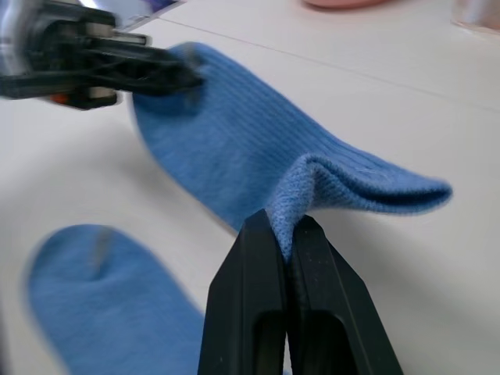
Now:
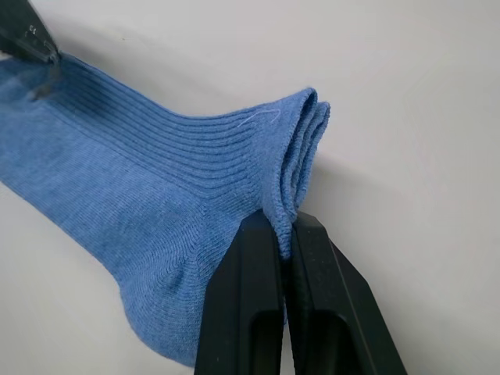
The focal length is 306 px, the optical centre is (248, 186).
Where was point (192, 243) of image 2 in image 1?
out of view
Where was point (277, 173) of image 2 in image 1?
moved
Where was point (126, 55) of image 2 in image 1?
[211, 233]
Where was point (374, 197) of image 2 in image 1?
out of view
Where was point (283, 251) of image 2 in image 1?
on the gripper
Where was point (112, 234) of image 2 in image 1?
out of view
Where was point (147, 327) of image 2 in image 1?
out of view
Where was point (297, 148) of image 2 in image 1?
moved
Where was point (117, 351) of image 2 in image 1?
out of view
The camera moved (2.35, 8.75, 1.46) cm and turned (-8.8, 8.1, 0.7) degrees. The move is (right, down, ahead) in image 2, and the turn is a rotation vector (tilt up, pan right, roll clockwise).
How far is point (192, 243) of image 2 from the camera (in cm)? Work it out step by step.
Same point in image 1: out of view, so can't triangulate
Depth: about 10.4 cm
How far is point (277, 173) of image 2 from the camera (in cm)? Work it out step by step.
Same point in image 1: it moved, so can't triangulate
Depth: about 8.0 cm
